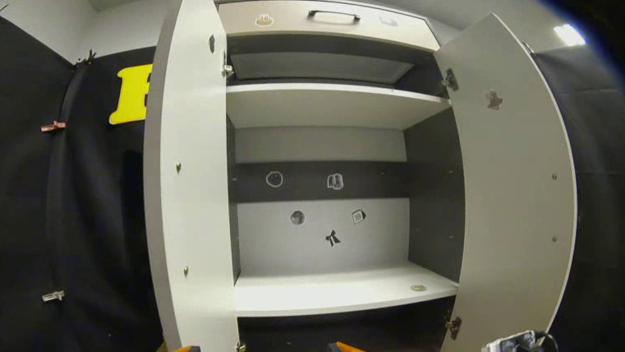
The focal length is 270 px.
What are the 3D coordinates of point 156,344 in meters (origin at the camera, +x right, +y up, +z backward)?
(-0.641, -0.786, -0.738)

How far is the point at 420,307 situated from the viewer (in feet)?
1.95

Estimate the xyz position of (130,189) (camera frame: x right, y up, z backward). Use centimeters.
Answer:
(-71.4, -3.0, -86.5)

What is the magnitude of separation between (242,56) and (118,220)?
0.81 metres

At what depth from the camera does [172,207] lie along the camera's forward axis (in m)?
0.19

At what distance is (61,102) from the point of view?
734 millimetres

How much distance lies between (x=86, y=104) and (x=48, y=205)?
0.55 metres

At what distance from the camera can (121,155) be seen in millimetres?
870

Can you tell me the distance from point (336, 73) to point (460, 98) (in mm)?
396

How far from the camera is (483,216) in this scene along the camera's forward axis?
0.44 meters

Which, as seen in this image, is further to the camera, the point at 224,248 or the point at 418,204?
the point at 418,204

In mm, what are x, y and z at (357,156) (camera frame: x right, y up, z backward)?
(133, 67, -764)

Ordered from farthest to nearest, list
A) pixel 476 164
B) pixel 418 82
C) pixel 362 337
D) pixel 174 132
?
pixel 418 82, pixel 362 337, pixel 476 164, pixel 174 132

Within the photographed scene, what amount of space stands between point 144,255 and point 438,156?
3.558ft

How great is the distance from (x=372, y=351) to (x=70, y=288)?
3.481ft

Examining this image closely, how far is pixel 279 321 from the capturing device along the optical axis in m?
0.62

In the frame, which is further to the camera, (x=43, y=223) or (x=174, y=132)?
(x=43, y=223)

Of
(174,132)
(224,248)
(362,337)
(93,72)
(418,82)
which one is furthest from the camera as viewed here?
(93,72)

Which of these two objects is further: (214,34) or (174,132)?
(214,34)

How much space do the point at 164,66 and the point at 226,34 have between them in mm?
441

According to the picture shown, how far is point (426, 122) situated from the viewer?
0.68m

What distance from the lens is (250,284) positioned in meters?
0.52

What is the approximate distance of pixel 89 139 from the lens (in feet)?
2.63
